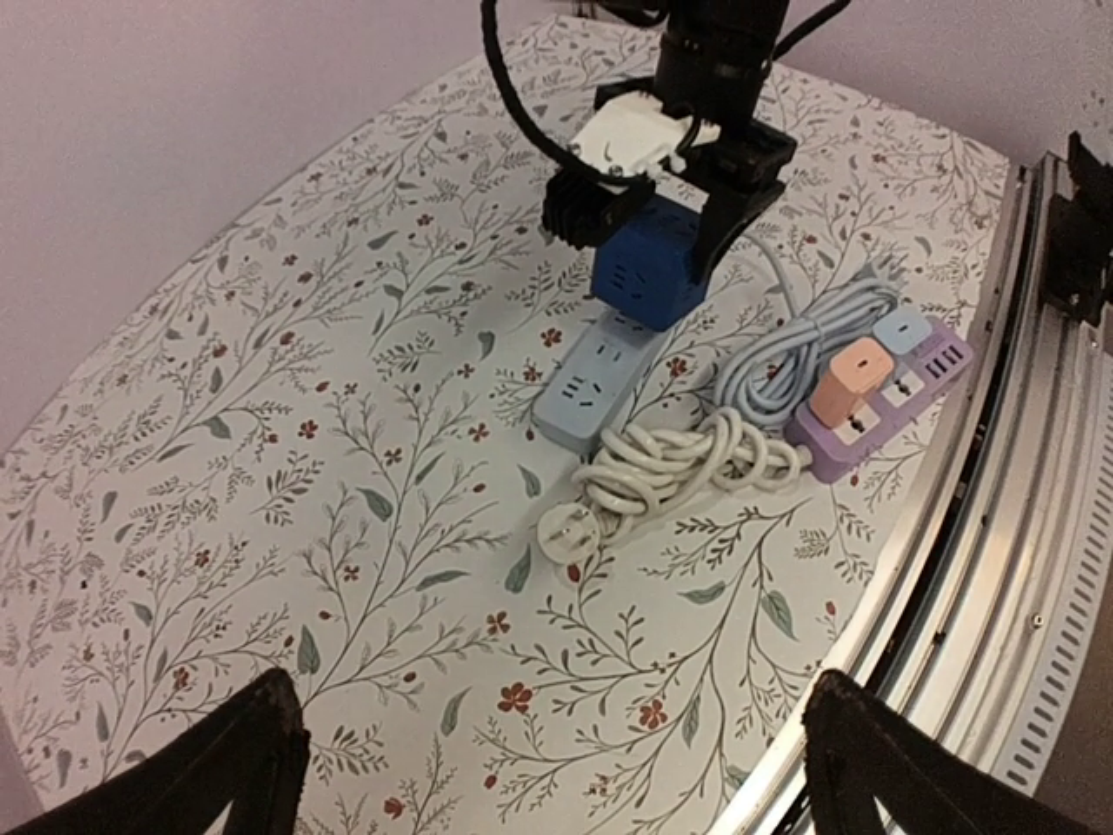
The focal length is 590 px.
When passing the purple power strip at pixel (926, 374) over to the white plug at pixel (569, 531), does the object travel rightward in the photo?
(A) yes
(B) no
(B)
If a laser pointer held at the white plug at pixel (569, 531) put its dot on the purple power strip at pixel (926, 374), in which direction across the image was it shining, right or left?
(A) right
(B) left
(A)
